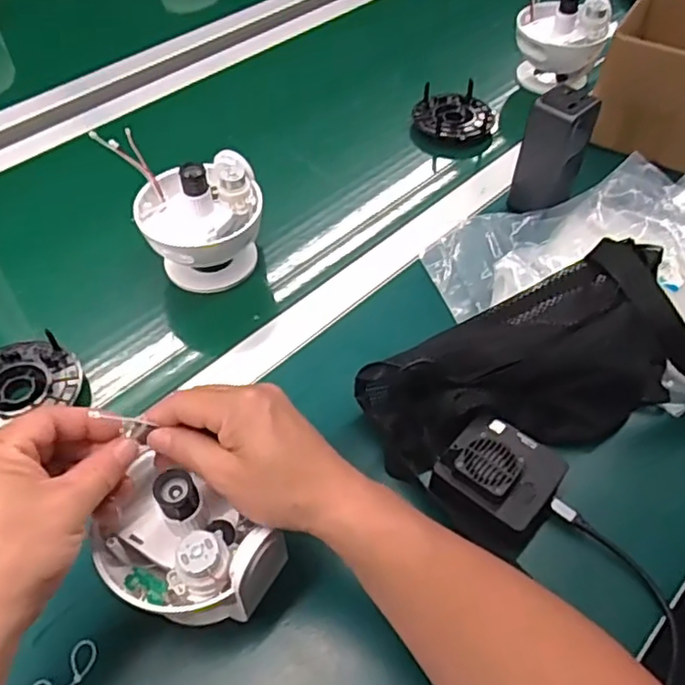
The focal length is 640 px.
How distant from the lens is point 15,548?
312 millimetres

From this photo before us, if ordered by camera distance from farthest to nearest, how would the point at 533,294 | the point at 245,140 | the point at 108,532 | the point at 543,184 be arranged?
the point at 245,140
the point at 543,184
the point at 533,294
the point at 108,532

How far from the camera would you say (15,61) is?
3.356 ft

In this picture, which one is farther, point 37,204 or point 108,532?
point 37,204

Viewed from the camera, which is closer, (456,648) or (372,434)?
(456,648)

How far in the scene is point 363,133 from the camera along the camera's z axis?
2.650 feet

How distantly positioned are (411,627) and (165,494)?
0.16 metres

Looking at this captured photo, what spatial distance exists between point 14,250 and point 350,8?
625 mm

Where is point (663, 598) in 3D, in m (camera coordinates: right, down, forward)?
(0.219, 0.175, 0.442)

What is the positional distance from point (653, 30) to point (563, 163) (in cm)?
25.6

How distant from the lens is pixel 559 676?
0.33m

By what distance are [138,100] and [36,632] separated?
2.199 ft

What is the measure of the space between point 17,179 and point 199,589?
2.062 ft

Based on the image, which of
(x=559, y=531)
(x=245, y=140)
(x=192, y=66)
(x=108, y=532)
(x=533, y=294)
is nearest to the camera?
(x=108, y=532)

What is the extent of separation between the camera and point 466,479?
1.502ft

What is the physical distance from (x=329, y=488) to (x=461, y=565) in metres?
0.08

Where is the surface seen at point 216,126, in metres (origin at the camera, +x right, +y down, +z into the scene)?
(-0.163, -0.281, 0.827)

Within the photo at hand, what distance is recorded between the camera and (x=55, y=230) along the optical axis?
85.4cm

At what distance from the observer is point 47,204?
2.714 feet

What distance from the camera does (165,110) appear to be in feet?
2.77

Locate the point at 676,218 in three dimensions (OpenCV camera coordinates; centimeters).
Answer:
(32.4, -12.0, 62.4)

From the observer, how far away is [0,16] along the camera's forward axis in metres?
0.99

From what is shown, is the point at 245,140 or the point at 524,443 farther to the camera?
the point at 245,140
